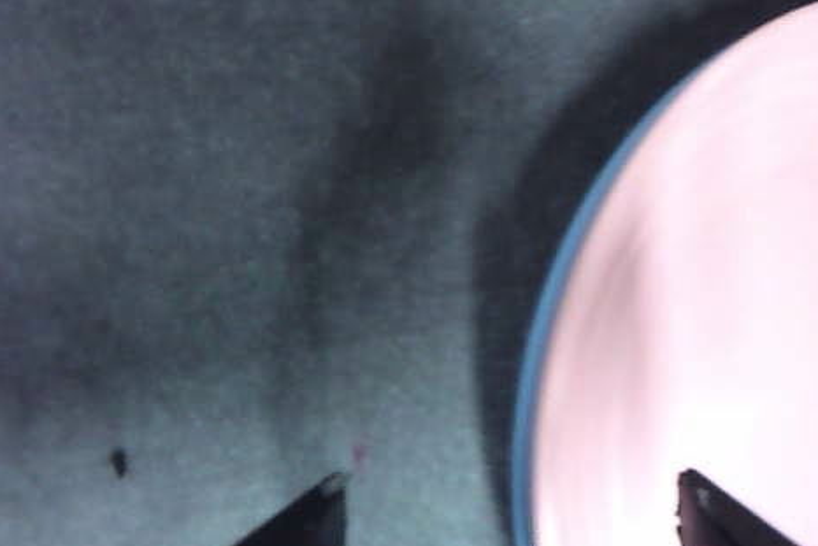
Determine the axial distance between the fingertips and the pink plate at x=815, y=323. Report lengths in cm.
About 7.9cm.
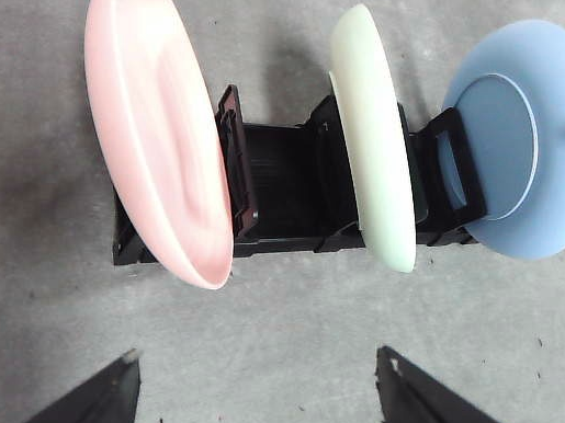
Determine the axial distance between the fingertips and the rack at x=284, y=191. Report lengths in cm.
About 31.7cm.
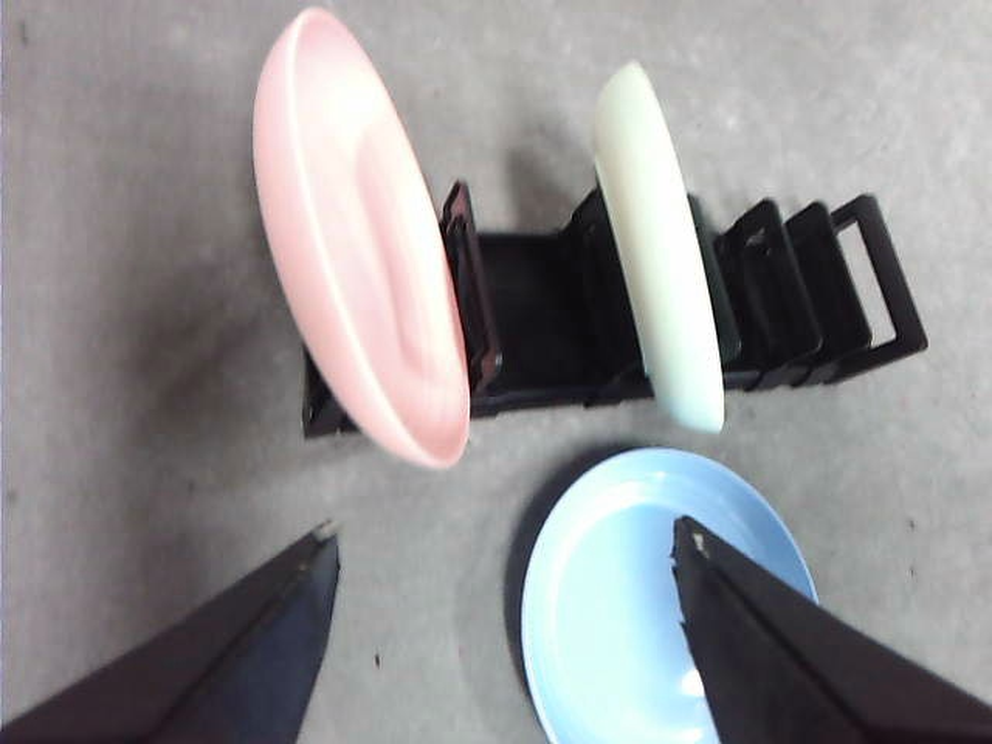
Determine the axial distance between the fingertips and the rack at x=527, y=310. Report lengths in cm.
About 32.0cm.
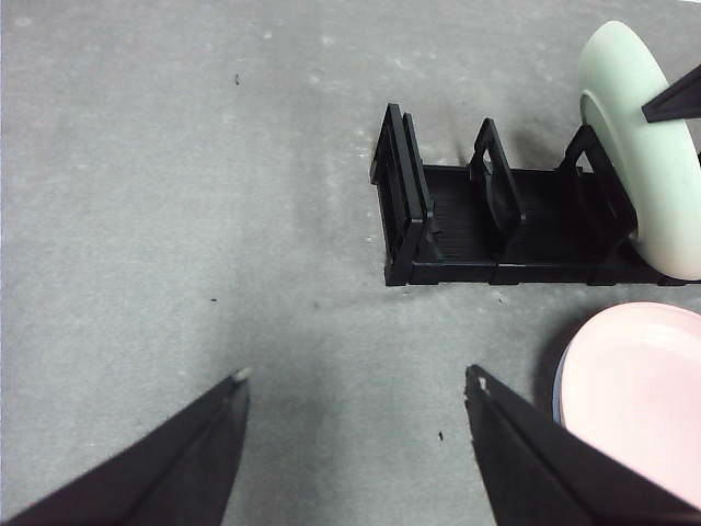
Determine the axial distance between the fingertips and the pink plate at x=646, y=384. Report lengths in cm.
About 20.2cm.
